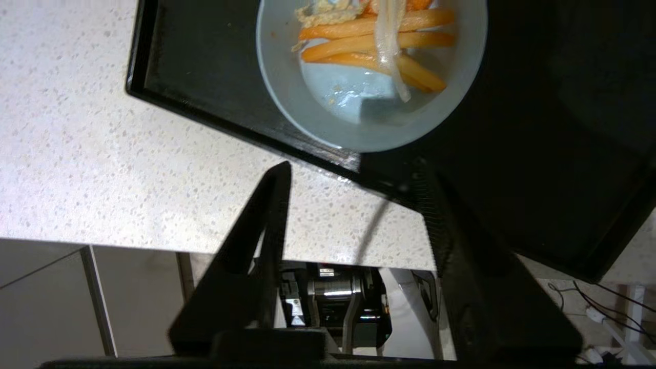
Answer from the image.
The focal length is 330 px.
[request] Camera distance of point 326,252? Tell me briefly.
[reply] The camera sees point 326,252 at a depth of 10.7 in.
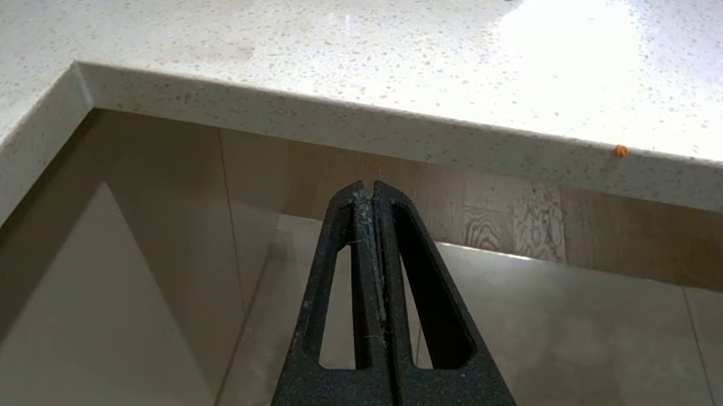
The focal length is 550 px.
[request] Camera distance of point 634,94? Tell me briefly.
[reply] The camera sees point 634,94 at a depth of 14.0 in.
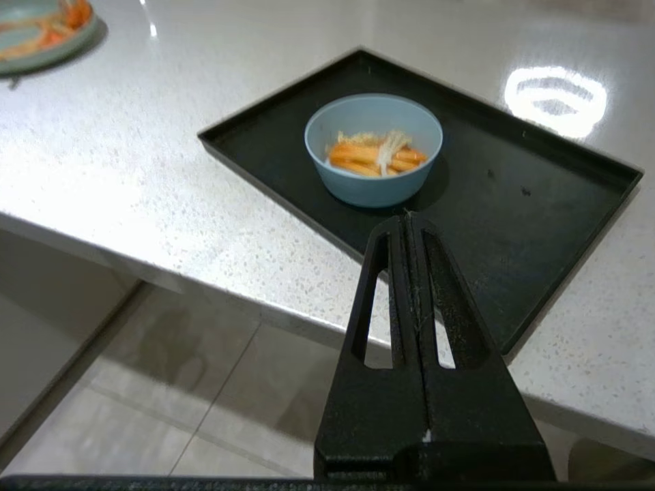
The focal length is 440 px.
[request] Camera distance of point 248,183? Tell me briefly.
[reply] The camera sees point 248,183 at a depth of 15.6 in.
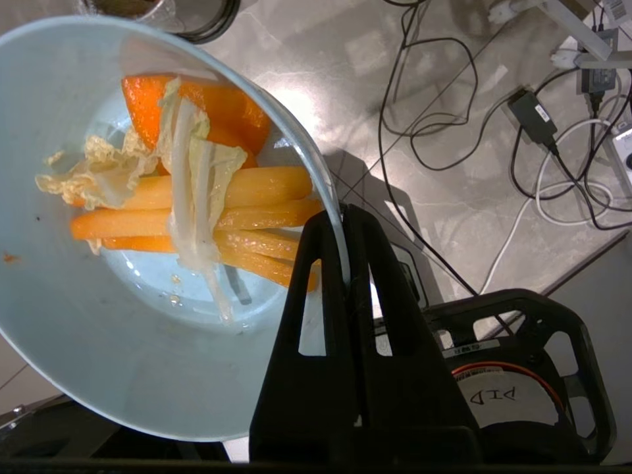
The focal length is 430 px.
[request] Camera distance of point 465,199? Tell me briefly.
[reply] The camera sees point 465,199 at a depth of 39.8 in.
